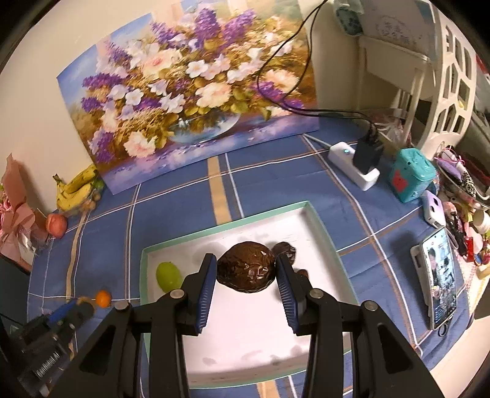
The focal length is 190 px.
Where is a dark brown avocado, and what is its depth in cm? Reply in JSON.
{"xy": [246, 271], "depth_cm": 10.7}
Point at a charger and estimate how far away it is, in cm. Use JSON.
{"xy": [358, 165], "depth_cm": 30.1}
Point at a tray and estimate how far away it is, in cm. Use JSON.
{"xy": [245, 343], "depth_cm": 20.7}
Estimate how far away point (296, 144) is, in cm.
41.4
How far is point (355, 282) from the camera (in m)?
0.226
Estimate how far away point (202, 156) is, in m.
0.430
